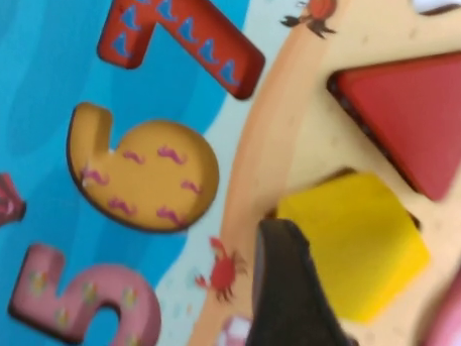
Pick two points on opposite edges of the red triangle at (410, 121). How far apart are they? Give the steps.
Real size ≈ 3.0 cm
Opposite edges: (402, 62), (420, 192)
Size in pixels = sqrt((420 - 402)^2 + (192 - 62)^2) = 131 px
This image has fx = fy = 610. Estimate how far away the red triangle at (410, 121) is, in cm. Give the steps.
Distance from the camera = focal length * real size / size in pixels = 610 * 3.0 / 131 = 14.0 cm
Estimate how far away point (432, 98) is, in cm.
13.5
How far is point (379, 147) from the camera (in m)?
0.140
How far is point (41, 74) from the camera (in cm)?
14.4
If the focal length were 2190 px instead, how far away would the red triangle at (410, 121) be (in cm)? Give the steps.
Distance from the camera = focal length * real size / size in pixels = 2190 * 3.0 / 131 = 50.2 cm
